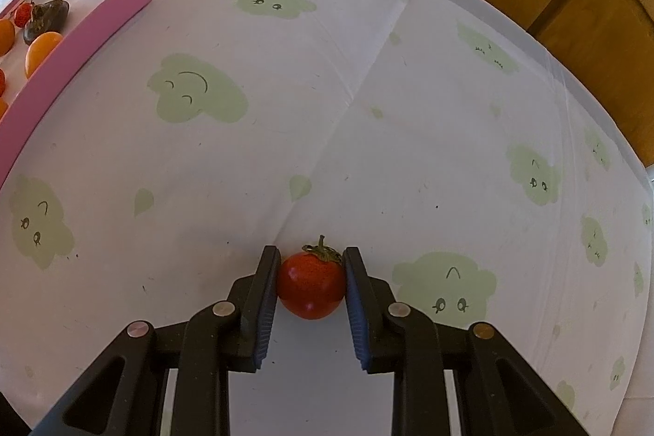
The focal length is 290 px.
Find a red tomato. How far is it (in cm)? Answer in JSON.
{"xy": [311, 285], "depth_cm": 10.4}
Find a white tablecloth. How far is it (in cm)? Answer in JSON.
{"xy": [317, 87], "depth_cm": 15.8}
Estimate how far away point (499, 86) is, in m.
0.190
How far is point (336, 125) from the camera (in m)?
0.151
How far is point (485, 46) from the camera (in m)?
0.206
